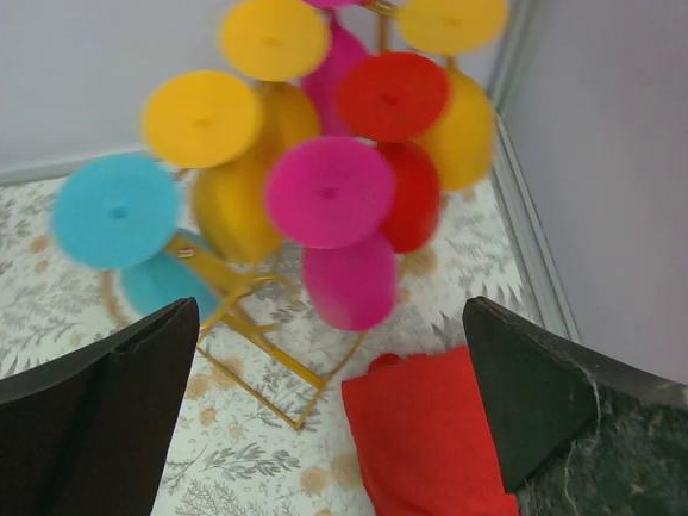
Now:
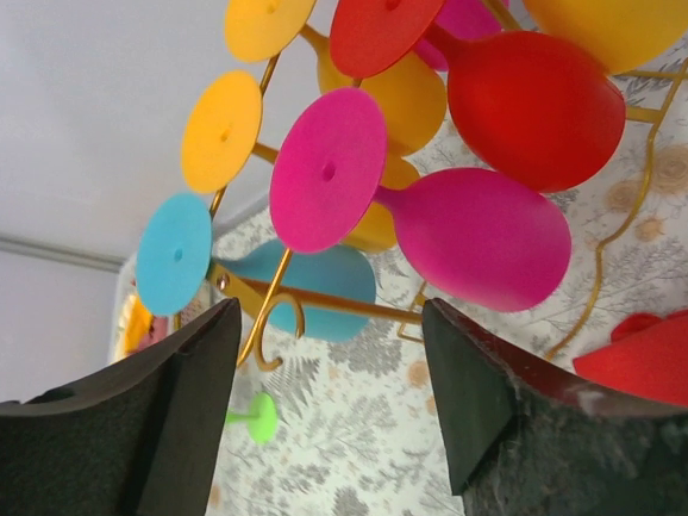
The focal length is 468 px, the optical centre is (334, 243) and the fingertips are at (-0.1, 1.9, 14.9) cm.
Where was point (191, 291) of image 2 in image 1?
[138, 254]
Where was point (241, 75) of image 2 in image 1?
[234, 80]
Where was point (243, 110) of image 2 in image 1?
[234, 110]
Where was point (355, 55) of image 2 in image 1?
[358, 118]
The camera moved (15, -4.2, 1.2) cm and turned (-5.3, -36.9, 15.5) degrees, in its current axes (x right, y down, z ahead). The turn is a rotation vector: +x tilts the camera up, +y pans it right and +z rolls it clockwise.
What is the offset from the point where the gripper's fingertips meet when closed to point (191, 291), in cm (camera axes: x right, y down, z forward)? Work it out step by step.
Match in image 1: (138, 254)
Lens distortion: small
With the camera's turn undone = (138, 254) rotated by (5.3, 36.9, -15.5) degrees = (452, 219)
Shift in x = 452 - 191 = 261 px
Pixels from centre = 452 - 334 = 118 px
Depth = (focal length * move right - pixels from centre * move ahead) / shift = (468 * 15 - 118 * 1.2) / 261 = (7020 - 141.6) / 261 = 6878.4 / 261 = 26.4 cm
Right of the camera = (x - centre x) * depth / focal length = (191 - 334) * 26.4 / 468 = -8.1 cm
Down from the camera = (y - centre y) * depth / focal length = (291 - 243) * 26.4 / 468 = 2.7 cm
Offset = (right, down, depth) - fingertips = (-8.1, 2.7, 26.4) - (-0.1, 1.9, 14.9) = (-8.0, 0.8, 11.5) cm
Between the fingers? no
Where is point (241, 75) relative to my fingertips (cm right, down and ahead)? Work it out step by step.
Match in image 1: (234, 80)
Lens distortion: small
With the camera's turn undone = (234, 80) rotated by (5.3, 36.9, -15.5) degrees = (496, 12)
Shift in x = 496 - 241 = 255 px
Pixels from centre = 496 - 334 = 162 px
Depth = (focal length * move right - pixels from centre * move ahead) / shift = (468 * 15 - 162 * 1.2) / 255 = (7020 - 194.4) / 255 = 6825.6 / 255 = 26.8 cm
Right of the camera = (x - centre x) * depth / focal length = (241 - 334) * 26.8 / 468 = -5.3 cm
Down from the camera = (y - centre y) * depth / focal length = (75 - 243) * 26.8 / 468 = -9.6 cm
Offset = (right, down, depth) - fingertips = (-5.3, -9.6, 26.8) - (-0.1, 1.9, 14.9) = (-5.2, -11.5, 11.9) cm
Between the fingers? no
